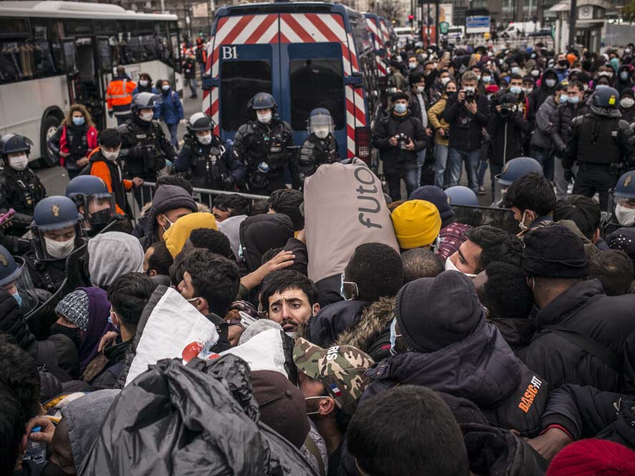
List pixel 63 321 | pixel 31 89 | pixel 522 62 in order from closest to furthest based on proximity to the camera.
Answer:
pixel 63 321
pixel 31 89
pixel 522 62

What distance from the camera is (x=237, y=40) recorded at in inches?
338

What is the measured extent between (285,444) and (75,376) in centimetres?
168

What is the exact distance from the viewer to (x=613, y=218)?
5849mm

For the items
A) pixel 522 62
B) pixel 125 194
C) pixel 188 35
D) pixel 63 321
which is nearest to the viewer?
pixel 63 321

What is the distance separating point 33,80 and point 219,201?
10833mm

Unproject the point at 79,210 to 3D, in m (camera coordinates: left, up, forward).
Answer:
(2.05, 0.24, 5.94)

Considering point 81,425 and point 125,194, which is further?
point 125,194

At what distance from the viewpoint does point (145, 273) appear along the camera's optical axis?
177 inches

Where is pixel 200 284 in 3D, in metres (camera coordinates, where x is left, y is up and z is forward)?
(0.58, -0.23, 3.44)

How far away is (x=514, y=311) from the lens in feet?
10.8

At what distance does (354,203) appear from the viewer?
13.7 ft

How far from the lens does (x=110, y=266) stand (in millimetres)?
4242

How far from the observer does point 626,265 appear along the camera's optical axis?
3718mm

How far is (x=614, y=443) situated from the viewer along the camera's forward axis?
6.70 ft

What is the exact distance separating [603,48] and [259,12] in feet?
102

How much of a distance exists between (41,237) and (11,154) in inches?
94.7

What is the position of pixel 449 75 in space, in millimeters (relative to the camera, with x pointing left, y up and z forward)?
(-2723, 3348, 14172)

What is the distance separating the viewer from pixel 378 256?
3374mm

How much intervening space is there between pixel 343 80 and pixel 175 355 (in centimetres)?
631

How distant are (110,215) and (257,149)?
2.43 metres

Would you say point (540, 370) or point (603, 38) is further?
point (603, 38)

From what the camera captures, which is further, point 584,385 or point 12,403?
point 584,385
